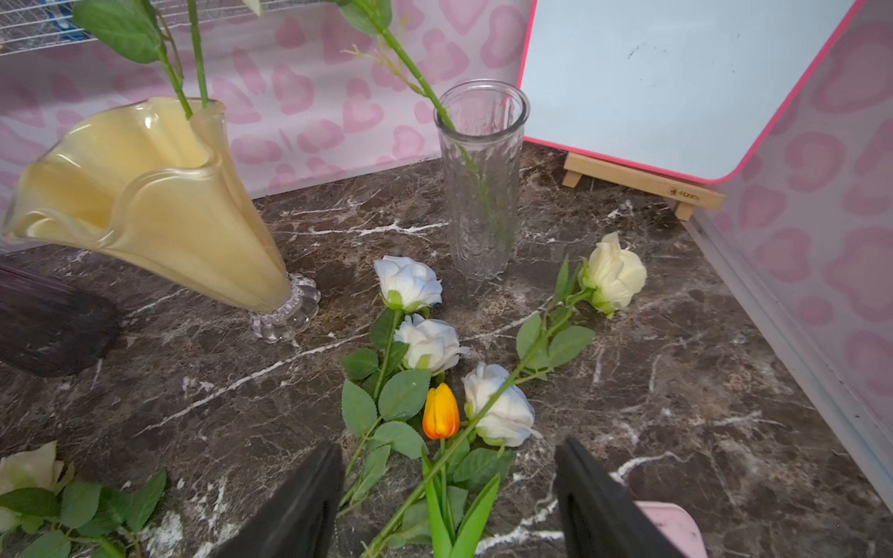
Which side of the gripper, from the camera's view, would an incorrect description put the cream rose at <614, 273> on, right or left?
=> Left
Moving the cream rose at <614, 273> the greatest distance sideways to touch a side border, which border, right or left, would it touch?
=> Left
